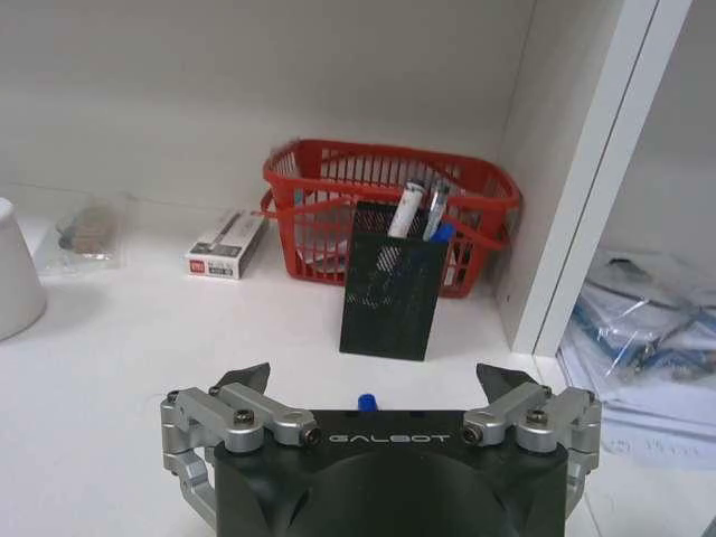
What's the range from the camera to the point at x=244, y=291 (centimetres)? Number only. 43.9
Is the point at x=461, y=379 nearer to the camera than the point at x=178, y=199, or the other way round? point at x=461, y=379
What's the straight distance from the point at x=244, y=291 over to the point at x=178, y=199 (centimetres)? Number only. 26.2
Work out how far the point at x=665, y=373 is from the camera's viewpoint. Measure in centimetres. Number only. 34.0
